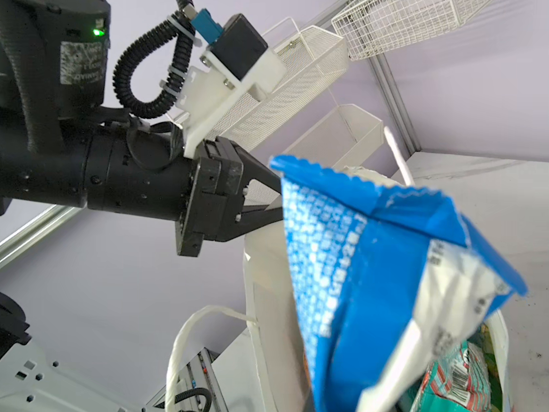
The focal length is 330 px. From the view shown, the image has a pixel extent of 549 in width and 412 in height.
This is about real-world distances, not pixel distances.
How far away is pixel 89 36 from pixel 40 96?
37 mm

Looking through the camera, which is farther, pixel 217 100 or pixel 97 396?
pixel 97 396

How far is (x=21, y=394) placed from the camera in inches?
14.75

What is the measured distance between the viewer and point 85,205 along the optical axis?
9.25 inches

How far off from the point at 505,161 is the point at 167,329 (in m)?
0.798

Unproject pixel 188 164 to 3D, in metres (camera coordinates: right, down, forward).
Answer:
(-0.055, -0.026, 0.241)

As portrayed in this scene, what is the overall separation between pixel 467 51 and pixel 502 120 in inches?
6.06

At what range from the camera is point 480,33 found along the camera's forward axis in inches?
21.66

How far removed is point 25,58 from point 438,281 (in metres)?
0.197

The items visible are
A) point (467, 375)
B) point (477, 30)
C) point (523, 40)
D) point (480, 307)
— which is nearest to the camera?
point (480, 307)

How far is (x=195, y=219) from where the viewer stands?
0.756 ft

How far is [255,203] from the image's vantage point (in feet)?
0.964

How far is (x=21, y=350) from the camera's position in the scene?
386 mm

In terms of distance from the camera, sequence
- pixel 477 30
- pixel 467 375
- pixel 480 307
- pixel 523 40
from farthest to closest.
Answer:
pixel 477 30 > pixel 523 40 > pixel 467 375 > pixel 480 307

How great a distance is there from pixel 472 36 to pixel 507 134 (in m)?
0.206

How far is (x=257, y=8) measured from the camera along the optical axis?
0.697m

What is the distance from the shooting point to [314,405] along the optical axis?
0.248ft

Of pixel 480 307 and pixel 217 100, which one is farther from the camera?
pixel 217 100

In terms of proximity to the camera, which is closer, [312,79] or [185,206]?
[185,206]

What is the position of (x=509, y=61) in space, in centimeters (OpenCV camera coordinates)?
(42.8, -24.8, 53.2)

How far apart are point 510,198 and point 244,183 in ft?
1.780

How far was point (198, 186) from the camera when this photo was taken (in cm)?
22.2

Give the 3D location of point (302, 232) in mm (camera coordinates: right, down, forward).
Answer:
(7, 6, 78)
